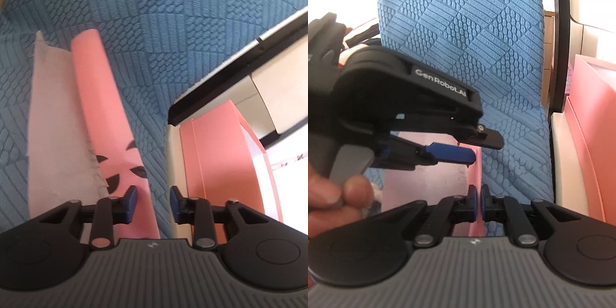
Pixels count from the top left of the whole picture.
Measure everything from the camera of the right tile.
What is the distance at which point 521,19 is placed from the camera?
225 millimetres

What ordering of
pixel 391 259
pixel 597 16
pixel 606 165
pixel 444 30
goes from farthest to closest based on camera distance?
pixel 444 30 → pixel 597 16 → pixel 606 165 → pixel 391 259

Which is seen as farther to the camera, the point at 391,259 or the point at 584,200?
the point at 584,200

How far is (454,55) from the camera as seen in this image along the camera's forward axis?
316 mm

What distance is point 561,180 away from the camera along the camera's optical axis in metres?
0.195

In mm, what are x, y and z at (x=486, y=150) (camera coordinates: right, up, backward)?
(35, 6, -250)

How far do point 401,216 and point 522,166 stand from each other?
0.582 feet

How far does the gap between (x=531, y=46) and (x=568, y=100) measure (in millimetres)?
117

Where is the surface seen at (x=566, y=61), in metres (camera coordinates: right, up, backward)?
(0.183, 0.163, -0.239)

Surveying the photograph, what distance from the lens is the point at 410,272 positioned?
0.040 meters

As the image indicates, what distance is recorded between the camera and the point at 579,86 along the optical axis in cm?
21.0

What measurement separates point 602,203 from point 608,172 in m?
0.032

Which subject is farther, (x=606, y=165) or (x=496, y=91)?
(x=496, y=91)

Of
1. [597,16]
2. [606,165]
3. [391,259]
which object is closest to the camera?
[391,259]

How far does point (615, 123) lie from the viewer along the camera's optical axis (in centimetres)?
11.4

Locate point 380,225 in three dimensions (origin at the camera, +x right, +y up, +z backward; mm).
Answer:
(-33, -29, -62)

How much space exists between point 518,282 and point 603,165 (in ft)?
0.540

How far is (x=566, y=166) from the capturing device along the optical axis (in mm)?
207

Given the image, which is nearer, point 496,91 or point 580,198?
point 580,198

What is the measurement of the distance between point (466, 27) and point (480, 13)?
0.039 m

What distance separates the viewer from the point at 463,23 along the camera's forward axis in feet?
0.877

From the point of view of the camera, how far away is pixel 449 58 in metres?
0.324

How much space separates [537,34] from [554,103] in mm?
137
